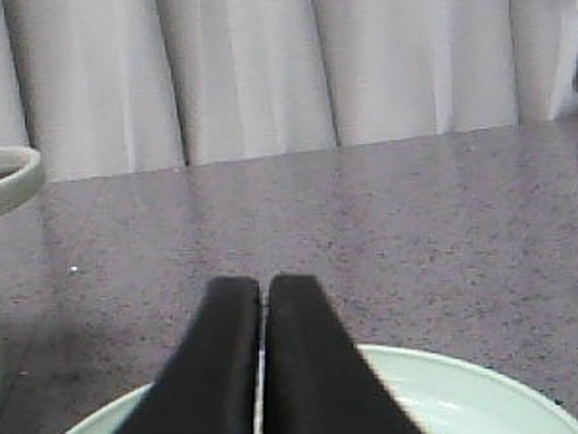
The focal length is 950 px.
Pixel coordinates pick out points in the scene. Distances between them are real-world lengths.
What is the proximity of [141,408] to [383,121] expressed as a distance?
2.381ft

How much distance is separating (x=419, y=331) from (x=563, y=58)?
1.312 feet

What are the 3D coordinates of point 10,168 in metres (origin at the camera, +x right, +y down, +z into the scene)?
(-0.113, -0.019, 0.382)

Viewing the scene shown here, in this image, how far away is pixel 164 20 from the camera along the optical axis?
0.765 metres

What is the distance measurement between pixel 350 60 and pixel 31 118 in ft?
0.886

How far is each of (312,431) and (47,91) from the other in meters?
0.739

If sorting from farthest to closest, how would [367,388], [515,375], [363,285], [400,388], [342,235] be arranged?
1. [342,235]
2. [363,285]
3. [515,375]
4. [400,388]
5. [367,388]

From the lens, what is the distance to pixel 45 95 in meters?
0.783

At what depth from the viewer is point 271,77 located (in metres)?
0.781

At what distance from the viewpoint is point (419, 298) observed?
0.504m

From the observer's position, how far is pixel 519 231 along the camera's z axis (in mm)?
577

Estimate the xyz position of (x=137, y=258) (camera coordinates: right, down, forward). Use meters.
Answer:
(-0.096, 0.026, 0.604)

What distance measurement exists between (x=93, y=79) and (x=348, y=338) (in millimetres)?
714

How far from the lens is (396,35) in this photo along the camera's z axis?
0.784 meters

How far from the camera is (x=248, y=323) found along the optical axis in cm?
10.3

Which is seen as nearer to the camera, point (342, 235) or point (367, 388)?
point (367, 388)

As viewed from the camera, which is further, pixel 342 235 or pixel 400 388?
pixel 342 235

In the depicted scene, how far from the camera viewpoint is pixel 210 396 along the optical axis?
8.9 cm

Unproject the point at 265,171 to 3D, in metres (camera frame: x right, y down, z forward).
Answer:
(-0.019, -0.035, 0.753)

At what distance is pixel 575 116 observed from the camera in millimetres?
791

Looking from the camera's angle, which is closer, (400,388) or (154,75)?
(400,388)

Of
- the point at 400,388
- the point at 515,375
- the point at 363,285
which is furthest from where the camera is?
the point at 363,285

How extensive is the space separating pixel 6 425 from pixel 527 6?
1.769 feet
